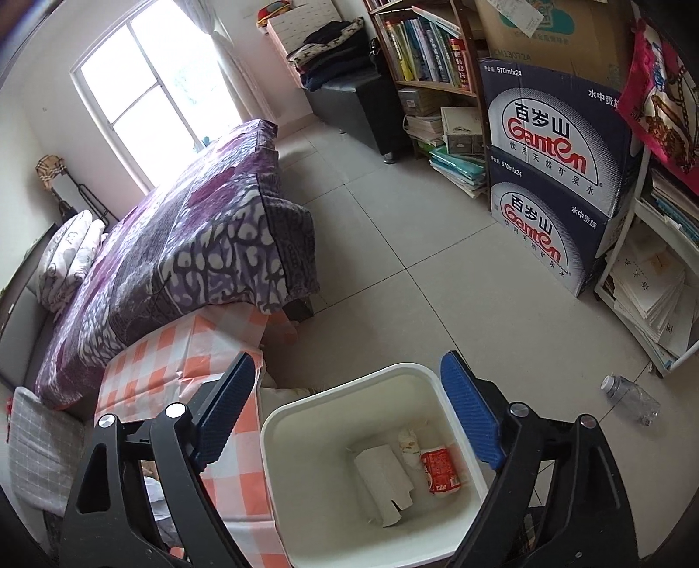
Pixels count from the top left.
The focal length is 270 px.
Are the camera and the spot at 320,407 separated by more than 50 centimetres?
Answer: No.
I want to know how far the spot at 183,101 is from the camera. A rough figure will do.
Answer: 163 centimetres.
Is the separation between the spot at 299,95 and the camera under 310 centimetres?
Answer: Yes.
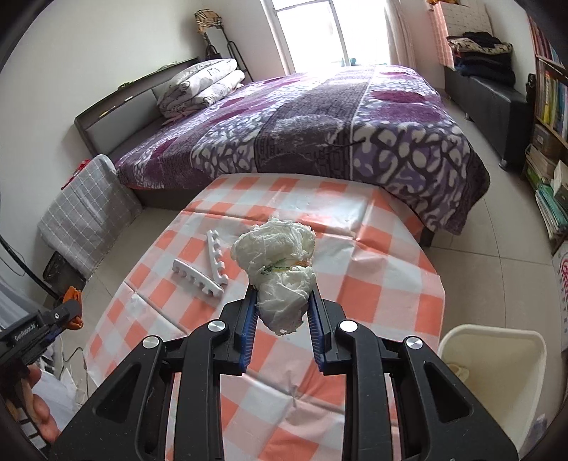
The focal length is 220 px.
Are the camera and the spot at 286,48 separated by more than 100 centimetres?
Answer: Yes.
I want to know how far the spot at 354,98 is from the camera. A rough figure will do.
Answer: 59 centimetres.
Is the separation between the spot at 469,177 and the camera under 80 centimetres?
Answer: Yes.
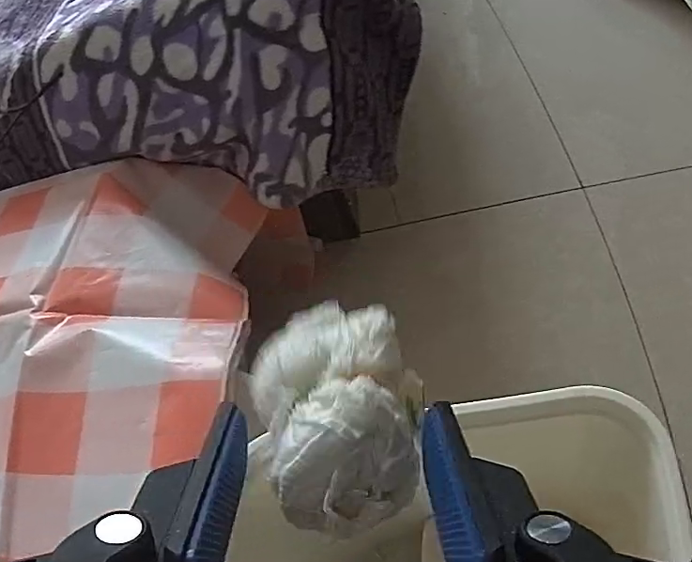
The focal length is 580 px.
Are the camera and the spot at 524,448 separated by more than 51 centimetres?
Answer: No.
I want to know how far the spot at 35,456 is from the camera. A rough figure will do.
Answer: 32 centimetres.
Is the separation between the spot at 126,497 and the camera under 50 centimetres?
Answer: Yes.
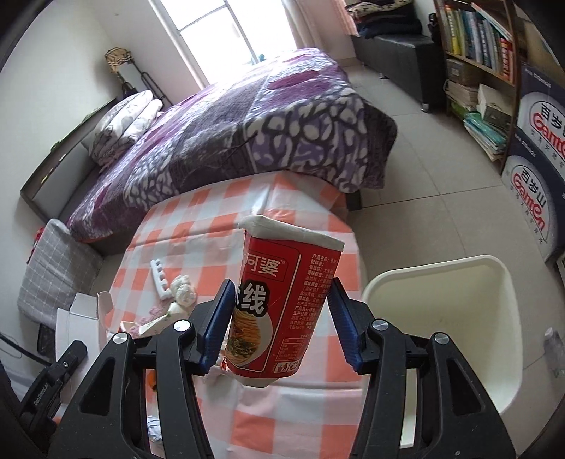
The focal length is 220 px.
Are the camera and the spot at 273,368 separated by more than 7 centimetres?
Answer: Yes.
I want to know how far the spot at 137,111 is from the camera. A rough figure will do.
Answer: 133 centimetres.
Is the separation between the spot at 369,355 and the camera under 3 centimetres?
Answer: No.
